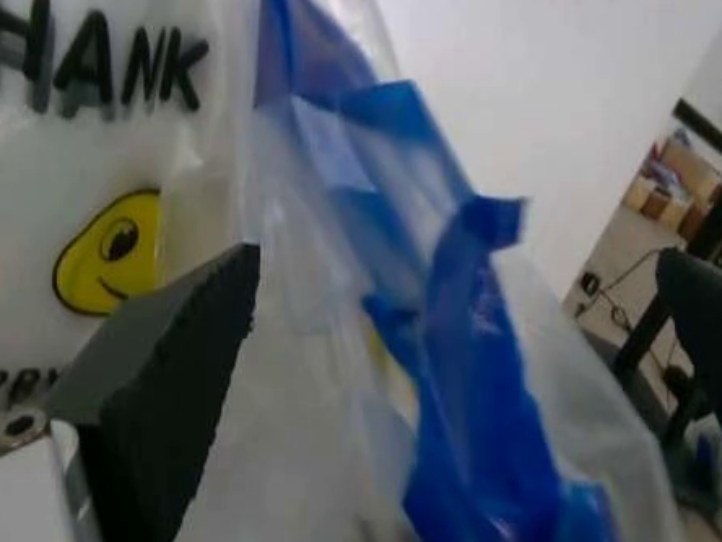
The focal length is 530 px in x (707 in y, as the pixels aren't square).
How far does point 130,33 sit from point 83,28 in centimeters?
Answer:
That's roughly 2 centimeters.
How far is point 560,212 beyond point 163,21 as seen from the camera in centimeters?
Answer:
29 centimeters farther.
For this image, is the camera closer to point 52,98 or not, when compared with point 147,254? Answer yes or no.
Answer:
yes
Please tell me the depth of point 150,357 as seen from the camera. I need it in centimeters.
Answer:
It's about 9 centimeters away.
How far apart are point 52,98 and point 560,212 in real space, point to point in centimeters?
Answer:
Around 46 centimeters, point to point.
